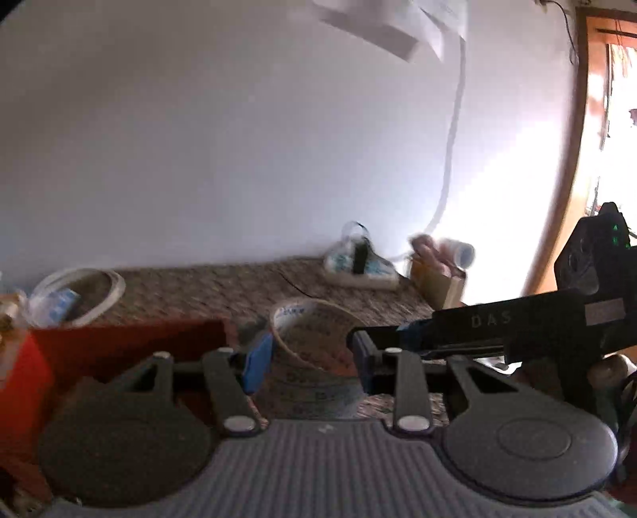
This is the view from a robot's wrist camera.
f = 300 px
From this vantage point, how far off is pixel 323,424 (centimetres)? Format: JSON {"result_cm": 6.0}
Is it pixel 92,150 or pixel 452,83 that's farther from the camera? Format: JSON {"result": "pixel 452,83"}
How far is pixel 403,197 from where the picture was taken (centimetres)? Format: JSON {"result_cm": 79.5}
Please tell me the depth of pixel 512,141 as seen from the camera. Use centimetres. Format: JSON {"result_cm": 84.6}
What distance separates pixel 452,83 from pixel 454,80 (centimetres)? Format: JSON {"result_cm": 1.2}
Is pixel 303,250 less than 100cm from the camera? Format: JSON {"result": true}
